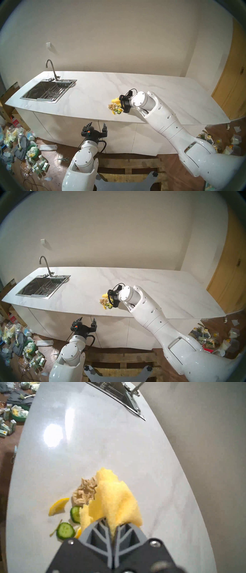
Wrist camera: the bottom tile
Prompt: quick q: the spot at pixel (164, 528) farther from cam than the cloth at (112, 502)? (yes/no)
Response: yes

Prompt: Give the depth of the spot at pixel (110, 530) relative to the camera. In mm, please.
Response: 88 mm.

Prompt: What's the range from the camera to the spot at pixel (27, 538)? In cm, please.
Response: Somewhere near 12.7 cm.

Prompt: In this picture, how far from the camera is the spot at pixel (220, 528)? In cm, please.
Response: About 68.3 cm from the camera.

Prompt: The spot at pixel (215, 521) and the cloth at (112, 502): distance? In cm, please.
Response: Approximately 91.2 cm.

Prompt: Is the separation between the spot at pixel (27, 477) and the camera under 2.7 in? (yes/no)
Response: no

